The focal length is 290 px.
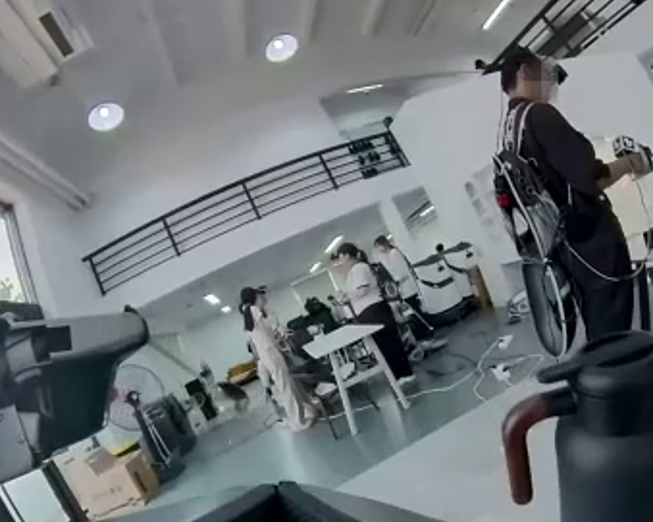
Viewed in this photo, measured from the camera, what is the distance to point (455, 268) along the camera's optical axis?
13.870ft

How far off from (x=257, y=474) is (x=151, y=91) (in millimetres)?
6015

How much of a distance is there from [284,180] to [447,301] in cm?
324.4

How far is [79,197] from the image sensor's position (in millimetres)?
3989

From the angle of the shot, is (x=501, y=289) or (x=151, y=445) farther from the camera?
(x=501, y=289)

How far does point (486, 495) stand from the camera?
29.9 centimetres

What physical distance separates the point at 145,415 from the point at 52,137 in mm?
4855

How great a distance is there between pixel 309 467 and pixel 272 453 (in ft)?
2.03

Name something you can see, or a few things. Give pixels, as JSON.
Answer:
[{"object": "jug", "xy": [615, 451]}]

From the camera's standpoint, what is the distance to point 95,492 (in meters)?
1.66

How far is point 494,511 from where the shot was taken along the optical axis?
0.27 m

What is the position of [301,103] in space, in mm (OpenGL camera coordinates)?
(-395, 2971, -5424)

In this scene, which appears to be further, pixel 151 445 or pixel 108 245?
pixel 108 245

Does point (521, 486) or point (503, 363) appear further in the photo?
point (503, 363)

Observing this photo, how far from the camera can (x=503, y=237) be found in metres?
3.84

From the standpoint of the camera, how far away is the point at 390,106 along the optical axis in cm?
750.5

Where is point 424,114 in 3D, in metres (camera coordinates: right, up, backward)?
(1.523, 2.292, -4.510)

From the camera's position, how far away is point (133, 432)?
2.74 meters
